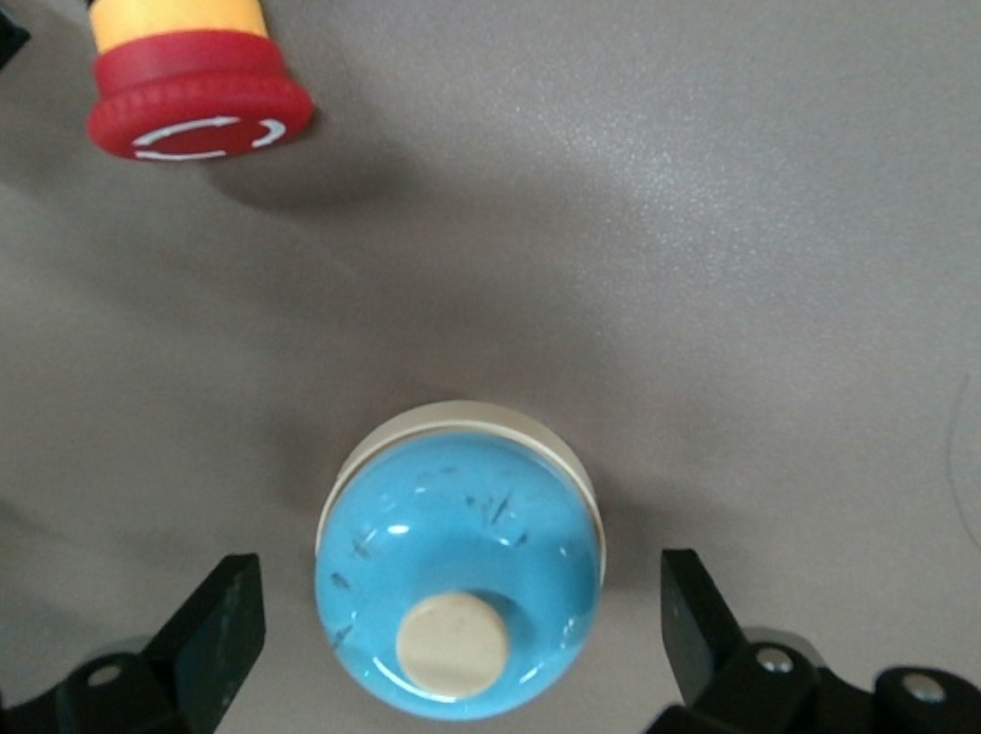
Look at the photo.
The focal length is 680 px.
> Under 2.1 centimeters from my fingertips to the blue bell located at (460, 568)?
no
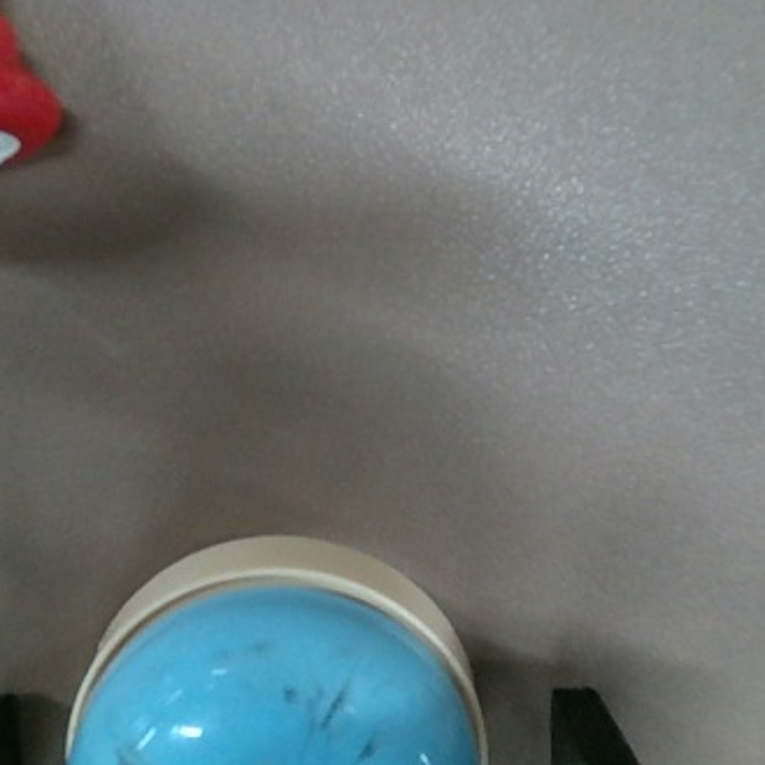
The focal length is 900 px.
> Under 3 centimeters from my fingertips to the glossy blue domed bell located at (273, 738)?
no
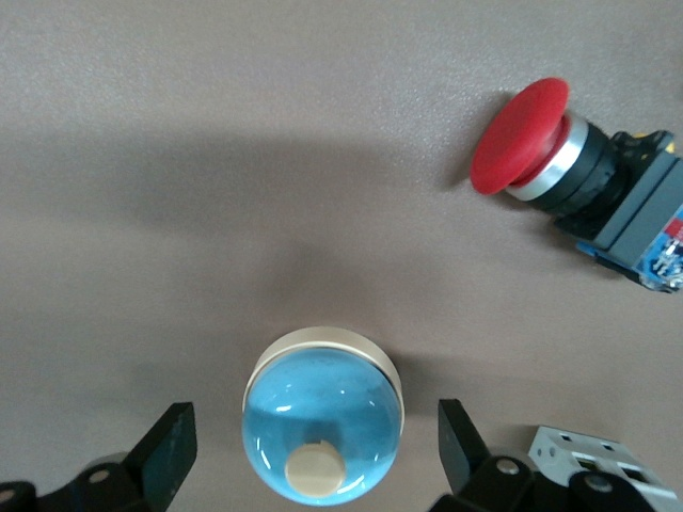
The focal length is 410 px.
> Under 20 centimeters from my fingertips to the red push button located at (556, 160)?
yes
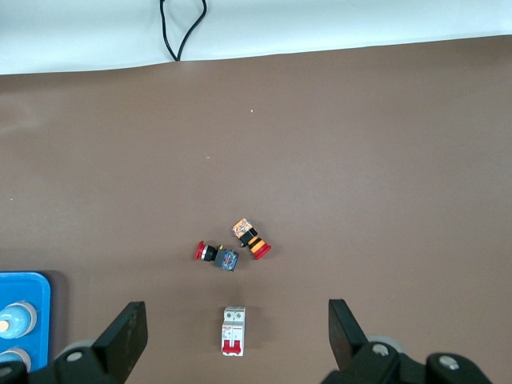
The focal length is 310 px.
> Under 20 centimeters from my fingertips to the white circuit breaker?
no
